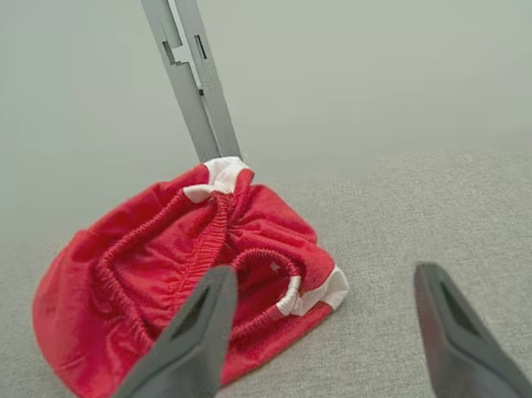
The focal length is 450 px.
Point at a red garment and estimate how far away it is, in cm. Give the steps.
Pixel: (208, 220)
Endpoints: (56, 372), (298, 216)
Size in the image = sqrt((298 - 56)^2 + (372 - 216)^2) = 288 px
Real size: about 16.3 cm
Distance = focal length * real size / size in the image = 450 * 16.3 / 288 = 25.5 cm
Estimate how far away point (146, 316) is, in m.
0.248
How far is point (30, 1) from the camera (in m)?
0.677
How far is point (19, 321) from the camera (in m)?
0.344
